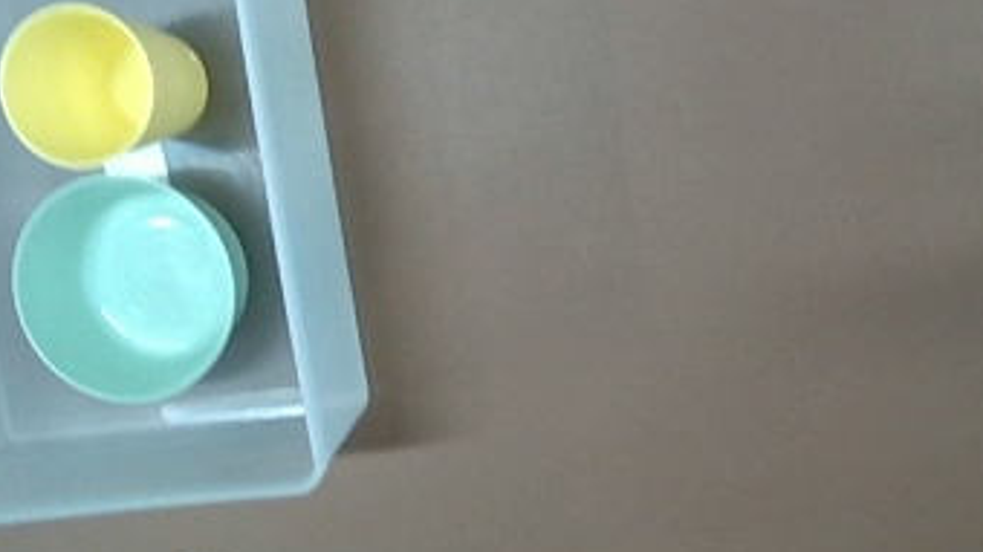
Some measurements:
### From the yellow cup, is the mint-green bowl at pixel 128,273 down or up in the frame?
down

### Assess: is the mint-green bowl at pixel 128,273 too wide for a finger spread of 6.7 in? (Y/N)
N

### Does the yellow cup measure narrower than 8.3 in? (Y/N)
Y

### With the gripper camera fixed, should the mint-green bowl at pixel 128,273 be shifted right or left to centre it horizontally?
right

